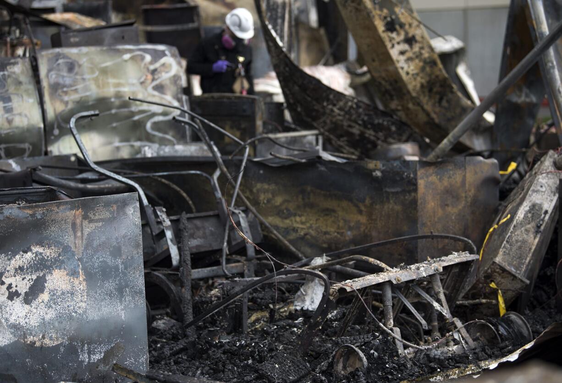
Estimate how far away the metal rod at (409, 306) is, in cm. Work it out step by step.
Edge pixels: (395, 288), (427, 329)
True size ≈ 31.0 cm
Size in the image = √((427 - 395)² + (329 - 288)²) = 52 px
Focal length ≈ 580 px
Distance = focal length · true size / size in the image = 580 · 31.0 / 52 = 345.8 cm
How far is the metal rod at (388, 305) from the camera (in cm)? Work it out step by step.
Edge pixels: (386, 281), (389, 329)
True size ≈ 27.1 cm
Size in the image = √((389 - 386)² + (329 - 281)²) = 48 px
Distance = focal length · true size / size in the image = 580 · 27.1 / 48 = 327.5 cm
